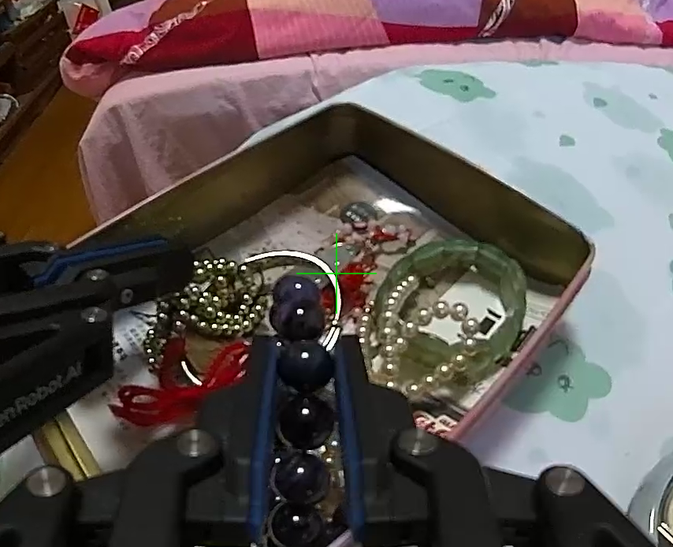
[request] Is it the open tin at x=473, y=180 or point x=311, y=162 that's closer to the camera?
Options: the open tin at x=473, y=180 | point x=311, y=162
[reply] the open tin at x=473, y=180
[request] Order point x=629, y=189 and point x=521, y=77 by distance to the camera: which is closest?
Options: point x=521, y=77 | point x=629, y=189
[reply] point x=629, y=189
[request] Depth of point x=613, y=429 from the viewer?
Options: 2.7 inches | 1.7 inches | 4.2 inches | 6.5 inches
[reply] 6.5 inches
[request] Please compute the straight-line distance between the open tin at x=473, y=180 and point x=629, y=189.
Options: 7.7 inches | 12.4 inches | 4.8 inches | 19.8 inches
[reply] 4.8 inches
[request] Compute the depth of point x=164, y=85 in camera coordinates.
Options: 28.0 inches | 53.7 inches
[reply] 28.0 inches
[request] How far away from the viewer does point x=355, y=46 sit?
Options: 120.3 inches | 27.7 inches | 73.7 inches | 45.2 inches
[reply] 27.7 inches
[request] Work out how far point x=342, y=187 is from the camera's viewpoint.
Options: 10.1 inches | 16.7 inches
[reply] 10.1 inches
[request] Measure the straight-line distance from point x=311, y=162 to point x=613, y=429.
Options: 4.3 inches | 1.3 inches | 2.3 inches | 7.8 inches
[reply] 7.8 inches
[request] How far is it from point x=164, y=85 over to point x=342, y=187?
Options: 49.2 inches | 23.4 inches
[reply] 23.4 inches
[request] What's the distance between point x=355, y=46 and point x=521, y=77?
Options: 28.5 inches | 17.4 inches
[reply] 17.4 inches
